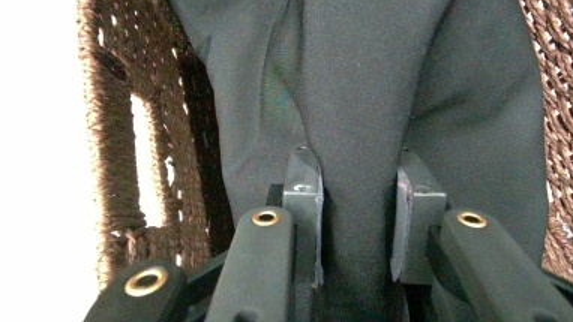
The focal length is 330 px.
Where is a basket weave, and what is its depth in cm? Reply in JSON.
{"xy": [140, 62], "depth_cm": 19.4}
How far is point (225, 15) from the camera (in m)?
0.148
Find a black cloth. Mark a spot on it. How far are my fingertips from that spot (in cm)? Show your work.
Where the fingertips would meet: pixel (343, 161), depth ≈ 11.2 cm
Black cloth: pixel (369, 60), depth ≈ 7.5 cm
Forward = object depth − fingertip depth = 7.5 − 11.2 = -3.7 cm
Right of the fingertips ≈ 0.3 cm
Down from the fingertips ≈ -2.5 cm
Distance = √(forward² + right² + down²) = √((-3.7)² + 0.3² + (-2.5)²) = 4.5 cm
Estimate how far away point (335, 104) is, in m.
0.076
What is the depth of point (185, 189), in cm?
20.3
